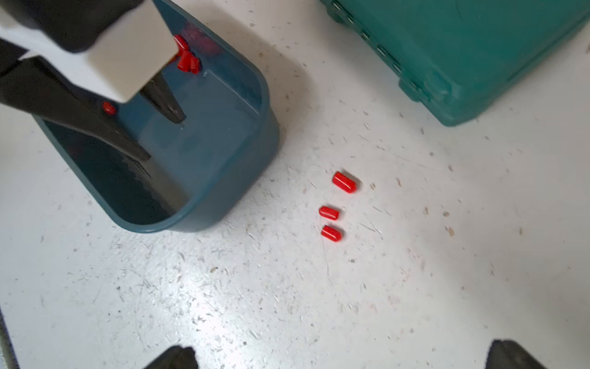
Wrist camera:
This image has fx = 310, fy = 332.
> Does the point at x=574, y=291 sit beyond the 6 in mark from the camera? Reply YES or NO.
YES.
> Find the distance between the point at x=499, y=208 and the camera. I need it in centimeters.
Its depth is about 23.9 cm.
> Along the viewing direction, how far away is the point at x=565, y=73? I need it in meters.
0.255 m or so.
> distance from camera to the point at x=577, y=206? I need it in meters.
I'd say 0.222 m.
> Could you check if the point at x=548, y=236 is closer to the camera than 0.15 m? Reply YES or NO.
NO.
